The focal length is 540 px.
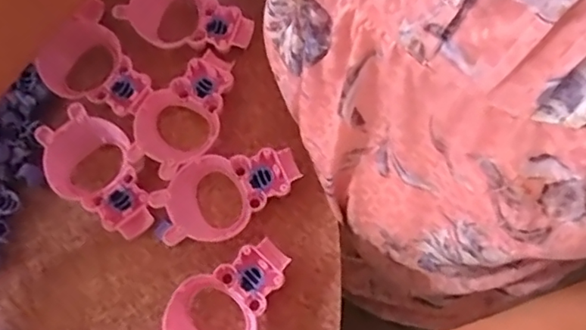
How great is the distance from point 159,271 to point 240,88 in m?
0.150

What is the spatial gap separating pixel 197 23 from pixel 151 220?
169mm

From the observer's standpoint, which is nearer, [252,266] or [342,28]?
[342,28]

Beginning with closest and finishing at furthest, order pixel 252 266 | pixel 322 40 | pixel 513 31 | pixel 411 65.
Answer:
1. pixel 513 31
2. pixel 411 65
3. pixel 322 40
4. pixel 252 266

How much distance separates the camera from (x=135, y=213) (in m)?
0.379

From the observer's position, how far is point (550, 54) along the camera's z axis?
20.1 centimetres

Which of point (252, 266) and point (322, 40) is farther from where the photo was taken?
point (252, 266)

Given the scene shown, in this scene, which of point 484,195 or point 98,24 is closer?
point 484,195

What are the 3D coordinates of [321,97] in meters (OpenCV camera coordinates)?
(0.017, -0.041, 0.323)

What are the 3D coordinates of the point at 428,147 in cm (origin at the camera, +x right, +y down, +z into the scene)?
(7.5, -0.9, 29.8)

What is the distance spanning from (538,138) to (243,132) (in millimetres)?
232

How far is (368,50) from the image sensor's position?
0.271 metres

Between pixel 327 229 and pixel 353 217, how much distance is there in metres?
0.022

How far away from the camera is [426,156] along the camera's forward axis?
0.305 m

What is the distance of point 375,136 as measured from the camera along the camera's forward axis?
0.327 metres

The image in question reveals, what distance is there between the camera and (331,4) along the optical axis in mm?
264

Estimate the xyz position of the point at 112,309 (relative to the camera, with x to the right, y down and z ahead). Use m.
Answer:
(-0.127, 0.102, 0.379)

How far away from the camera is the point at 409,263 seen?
1.282 feet

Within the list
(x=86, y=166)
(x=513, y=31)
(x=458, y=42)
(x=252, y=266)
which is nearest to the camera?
(x=513, y=31)

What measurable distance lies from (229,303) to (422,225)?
144mm

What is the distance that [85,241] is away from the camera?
39.6cm

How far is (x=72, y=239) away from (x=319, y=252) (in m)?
0.183

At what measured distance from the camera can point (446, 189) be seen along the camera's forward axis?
31.0 centimetres
